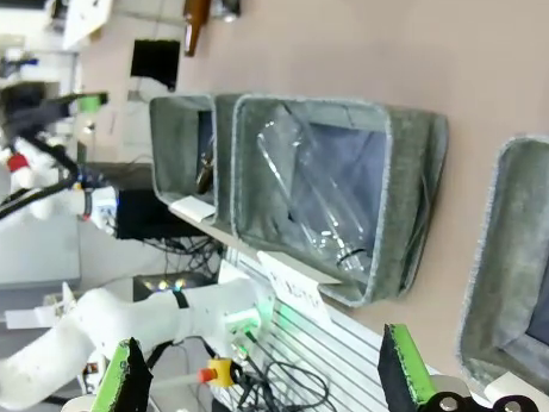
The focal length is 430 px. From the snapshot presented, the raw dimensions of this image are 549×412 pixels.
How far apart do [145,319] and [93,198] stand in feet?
4.218

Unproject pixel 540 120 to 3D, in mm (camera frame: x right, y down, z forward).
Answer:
(264, -89, 370)

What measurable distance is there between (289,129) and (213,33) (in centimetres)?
37.8

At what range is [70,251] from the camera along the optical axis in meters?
5.003

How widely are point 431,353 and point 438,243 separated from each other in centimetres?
13.2

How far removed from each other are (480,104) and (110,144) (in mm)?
1802

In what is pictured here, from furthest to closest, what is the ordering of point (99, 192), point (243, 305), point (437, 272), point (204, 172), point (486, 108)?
point (99, 192), point (243, 305), point (204, 172), point (437, 272), point (486, 108)

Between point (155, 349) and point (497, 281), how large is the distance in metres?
0.749

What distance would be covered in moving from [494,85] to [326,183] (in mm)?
278

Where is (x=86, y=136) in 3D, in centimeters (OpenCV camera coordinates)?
(-95.8, -37.1, 206.4)

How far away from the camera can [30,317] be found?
112.69 inches

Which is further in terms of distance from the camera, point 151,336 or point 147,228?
point 147,228

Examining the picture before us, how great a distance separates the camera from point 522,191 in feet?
1.136

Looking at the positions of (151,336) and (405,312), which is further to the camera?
(151,336)

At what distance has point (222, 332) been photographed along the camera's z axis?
959 mm

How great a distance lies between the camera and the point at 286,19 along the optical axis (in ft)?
2.252

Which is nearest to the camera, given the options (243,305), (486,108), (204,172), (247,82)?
(486,108)

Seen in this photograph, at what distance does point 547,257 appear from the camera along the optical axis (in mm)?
355

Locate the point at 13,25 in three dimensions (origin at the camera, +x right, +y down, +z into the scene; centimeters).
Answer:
(-310.3, -226.6, 427.4)

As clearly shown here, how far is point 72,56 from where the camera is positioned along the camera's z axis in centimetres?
469.4

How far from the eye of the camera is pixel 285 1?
0.689 metres

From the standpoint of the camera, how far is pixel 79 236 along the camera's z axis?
5.098 metres

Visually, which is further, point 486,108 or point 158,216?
point 158,216
